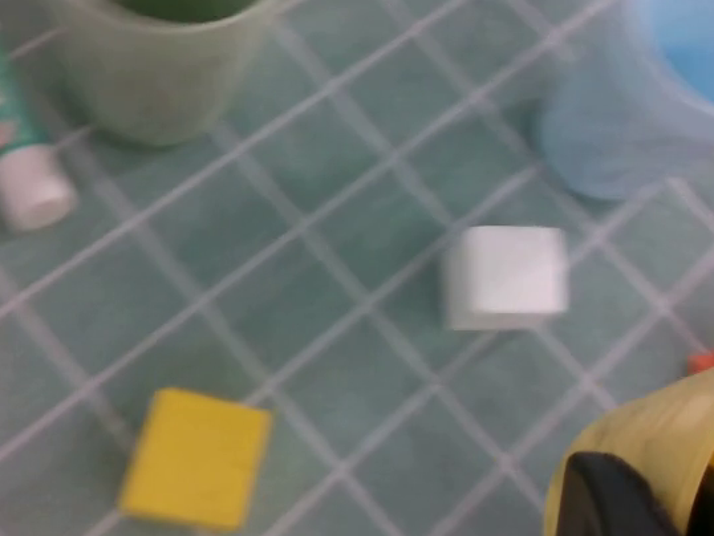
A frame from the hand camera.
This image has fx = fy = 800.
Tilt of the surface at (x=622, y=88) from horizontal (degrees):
78
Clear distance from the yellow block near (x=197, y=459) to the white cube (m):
0.085
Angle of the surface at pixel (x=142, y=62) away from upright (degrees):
7
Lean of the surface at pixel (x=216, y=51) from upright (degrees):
8
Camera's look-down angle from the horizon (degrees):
63
